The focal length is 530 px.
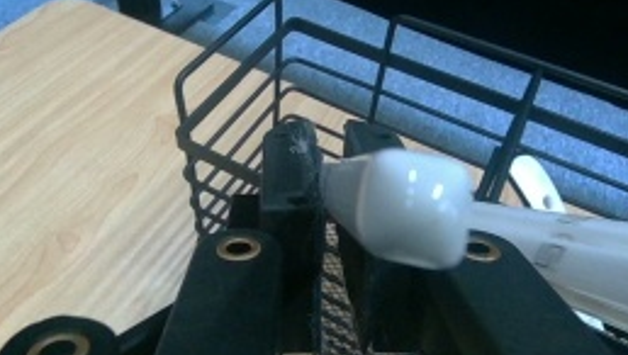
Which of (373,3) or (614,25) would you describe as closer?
(614,25)

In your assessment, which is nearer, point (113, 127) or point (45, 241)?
point (45, 241)

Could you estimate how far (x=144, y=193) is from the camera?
315mm

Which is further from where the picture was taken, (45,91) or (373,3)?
(373,3)

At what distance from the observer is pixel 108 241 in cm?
29.1

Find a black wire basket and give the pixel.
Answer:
[249,98]

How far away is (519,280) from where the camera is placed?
0.070 m

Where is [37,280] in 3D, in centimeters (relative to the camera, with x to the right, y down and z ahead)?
(-14.7, 5.5, 27.2)

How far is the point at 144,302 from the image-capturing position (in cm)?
27.2

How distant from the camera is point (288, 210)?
0.268 ft

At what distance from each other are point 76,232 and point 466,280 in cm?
27.3

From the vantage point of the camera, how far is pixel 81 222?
298 mm

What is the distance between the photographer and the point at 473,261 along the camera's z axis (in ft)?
0.241

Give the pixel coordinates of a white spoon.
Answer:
[400,210]

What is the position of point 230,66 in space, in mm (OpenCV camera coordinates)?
(-65, -85, 397)

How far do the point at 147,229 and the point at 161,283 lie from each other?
0.036 meters

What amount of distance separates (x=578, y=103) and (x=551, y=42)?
33.5 centimetres

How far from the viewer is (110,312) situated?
26.6 cm

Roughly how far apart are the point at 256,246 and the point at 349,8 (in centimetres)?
152.7
